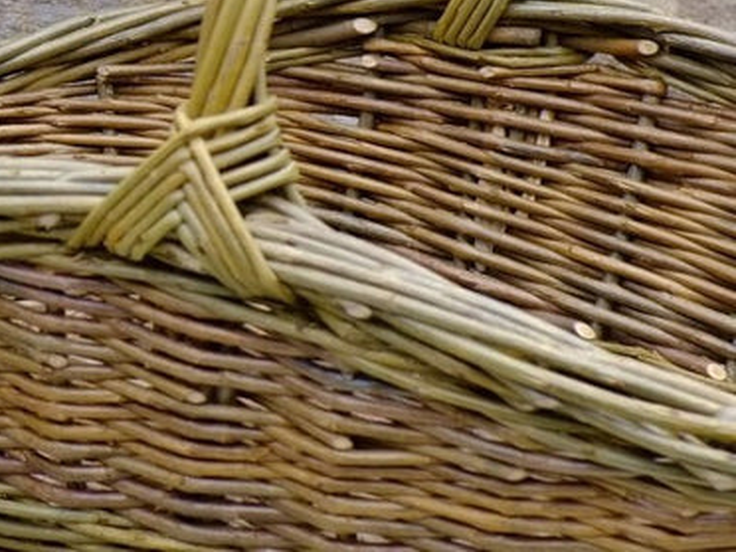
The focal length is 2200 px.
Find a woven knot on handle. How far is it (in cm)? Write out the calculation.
Location: (200, 196)
Edge pixels: (72, 246), (285, 149)
Size in pixels = √((285 - 72)² + (246 - 149)²) = 234 px
Real size ≈ 8.5 cm
Distance from the camera = focal length · real size / size in pixels = 2200 · 8.5 / 234 = 79.9 cm
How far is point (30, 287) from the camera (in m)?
0.863
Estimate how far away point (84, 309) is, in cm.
85.1
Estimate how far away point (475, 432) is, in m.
0.801
